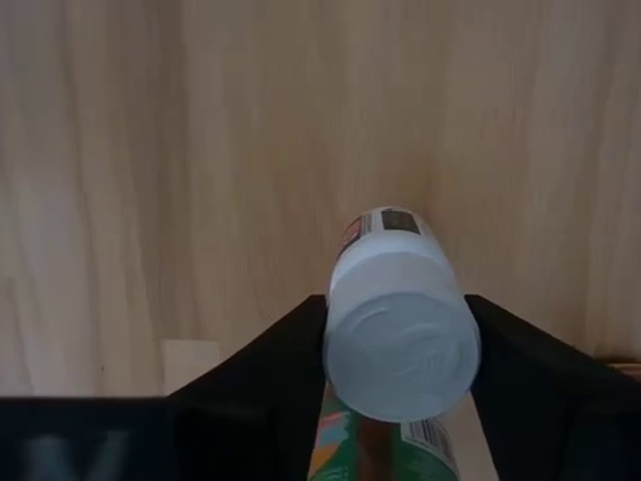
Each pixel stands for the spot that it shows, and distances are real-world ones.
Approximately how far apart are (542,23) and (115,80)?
174 mm

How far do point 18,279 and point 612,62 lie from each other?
274 millimetres

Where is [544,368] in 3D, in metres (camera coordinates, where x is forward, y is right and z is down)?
(0.065, 0.036, 0.020)

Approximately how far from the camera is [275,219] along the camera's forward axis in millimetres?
160

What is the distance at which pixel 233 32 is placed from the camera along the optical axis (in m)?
0.146

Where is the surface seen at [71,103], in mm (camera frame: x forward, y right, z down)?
(202, -110, -61)

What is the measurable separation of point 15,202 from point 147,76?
0.291ft

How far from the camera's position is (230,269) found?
0.549 ft

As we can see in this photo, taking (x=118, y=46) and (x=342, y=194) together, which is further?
(x=118, y=46)

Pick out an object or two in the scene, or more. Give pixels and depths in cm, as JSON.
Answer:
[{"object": "small white-capped medicine bottle", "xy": [402, 334], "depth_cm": 8.4}]

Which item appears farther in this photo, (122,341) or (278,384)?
(122,341)

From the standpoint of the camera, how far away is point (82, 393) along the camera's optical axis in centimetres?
23.9

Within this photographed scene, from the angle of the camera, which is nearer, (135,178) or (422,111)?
(422,111)

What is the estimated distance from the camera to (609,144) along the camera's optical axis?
0.467 ft

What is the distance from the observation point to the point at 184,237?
21.2 centimetres

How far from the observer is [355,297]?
0.087 m

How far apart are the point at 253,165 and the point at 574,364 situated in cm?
12.0

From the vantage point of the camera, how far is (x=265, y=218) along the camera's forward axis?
16.0 centimetres
